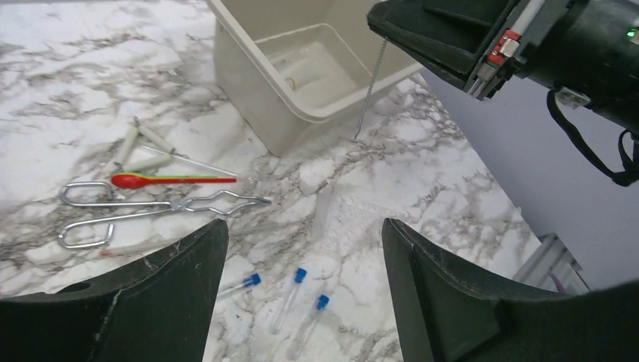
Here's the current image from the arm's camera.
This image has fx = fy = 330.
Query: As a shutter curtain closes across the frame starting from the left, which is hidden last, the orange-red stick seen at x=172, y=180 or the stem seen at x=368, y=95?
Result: the stem
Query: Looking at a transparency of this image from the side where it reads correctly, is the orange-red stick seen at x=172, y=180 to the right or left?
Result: left
